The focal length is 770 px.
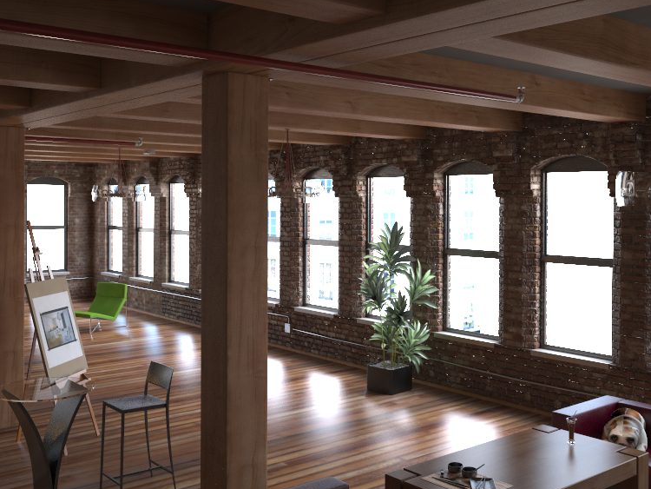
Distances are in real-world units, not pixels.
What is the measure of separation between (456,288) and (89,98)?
17.9 ft

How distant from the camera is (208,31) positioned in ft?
14.1

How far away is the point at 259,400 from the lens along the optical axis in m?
4.64

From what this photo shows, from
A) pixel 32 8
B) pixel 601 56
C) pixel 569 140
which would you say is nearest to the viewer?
pixel 32 8

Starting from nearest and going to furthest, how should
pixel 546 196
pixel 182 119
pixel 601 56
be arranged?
pixel 601 56 < pixel 182 119 < pixel 546 196

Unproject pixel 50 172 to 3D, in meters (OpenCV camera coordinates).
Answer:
(-6.15, -1.62, 17.35)

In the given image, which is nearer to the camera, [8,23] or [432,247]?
[8,23]

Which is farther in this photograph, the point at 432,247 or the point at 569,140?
the point at 432,247

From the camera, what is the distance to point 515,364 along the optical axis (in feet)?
28.8

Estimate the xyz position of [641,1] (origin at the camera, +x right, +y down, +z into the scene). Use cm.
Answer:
(116, -90, 277)

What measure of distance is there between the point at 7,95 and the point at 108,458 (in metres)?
3.32

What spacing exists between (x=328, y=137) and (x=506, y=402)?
4.20 m

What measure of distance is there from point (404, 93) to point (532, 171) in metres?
3.41

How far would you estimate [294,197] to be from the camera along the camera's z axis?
8.11 metres

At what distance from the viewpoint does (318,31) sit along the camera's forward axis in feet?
11.6

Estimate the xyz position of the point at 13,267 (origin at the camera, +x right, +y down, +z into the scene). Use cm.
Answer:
(-320, 23, 800)

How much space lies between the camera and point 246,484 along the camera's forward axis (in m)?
4.62

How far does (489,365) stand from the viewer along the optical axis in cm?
907

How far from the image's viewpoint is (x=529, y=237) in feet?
28.2

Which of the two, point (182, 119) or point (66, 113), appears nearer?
point (66, 113)

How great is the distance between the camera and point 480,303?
30.6 feet

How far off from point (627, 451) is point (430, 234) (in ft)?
15.0

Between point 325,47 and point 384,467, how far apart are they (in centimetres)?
433
